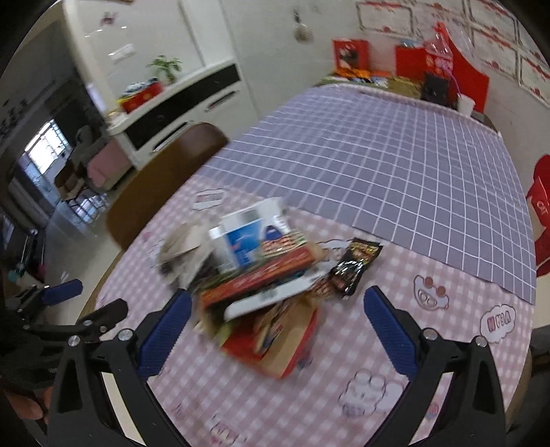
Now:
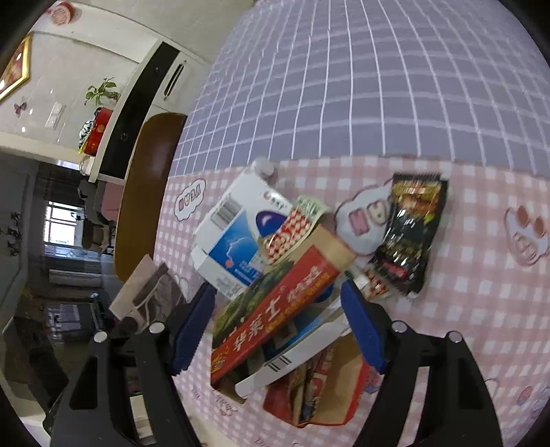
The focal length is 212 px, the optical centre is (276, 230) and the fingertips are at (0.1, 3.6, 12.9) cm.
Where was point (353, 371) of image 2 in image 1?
[300, 332]
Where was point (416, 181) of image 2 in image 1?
[365, 244]
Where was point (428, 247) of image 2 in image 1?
[359, 277]
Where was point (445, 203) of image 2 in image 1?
[376, 258]
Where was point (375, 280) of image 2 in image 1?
[326, 284]
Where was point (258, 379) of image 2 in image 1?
[245, 305]
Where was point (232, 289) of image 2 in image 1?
[229, 264]
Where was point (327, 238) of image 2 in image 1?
[310, 247]
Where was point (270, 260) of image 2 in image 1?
[265, 253]
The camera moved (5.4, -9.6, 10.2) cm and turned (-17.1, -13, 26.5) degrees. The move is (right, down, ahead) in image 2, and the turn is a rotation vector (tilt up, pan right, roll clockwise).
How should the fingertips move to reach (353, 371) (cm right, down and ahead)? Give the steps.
In image 1: (300, 332)
Lens distortion: too large to triangulate
Depth ~ 13.3 cm
Right of the camera ~ 6.2 cm
Down from the camera ~ 11.3 cm
From the fingertips = (right, down, depth) - fingertips = (6.2, 11.3, 13.3) - (0.1, 3.6, 12.9) = (6.1, 7.7, 0.4) cm
Would closing now pinch that exact spot? no
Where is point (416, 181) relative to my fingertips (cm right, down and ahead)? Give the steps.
In image 1: (365, 244)
Lens distortion: too large to triangulate
Depth ~ 14.6 cm
Right of the camera ~ 11.9 cm
Down from the camera ~ -4.2 cm
From the fingertips = (right, down, depth) - fingertips = (11.9, -4.2, 14.6) - (0.1, 3.6, 12.9) = (11.8, -7.8, 1.7) cm
Would closing now pinch that exact spot? no
